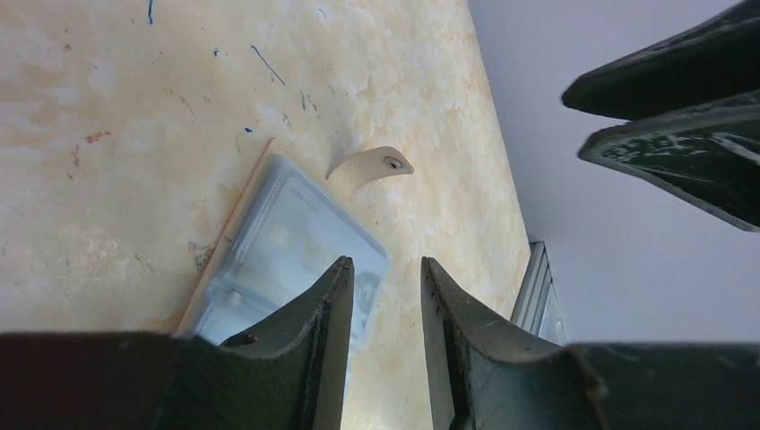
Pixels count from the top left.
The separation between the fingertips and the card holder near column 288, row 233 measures five centimetres.
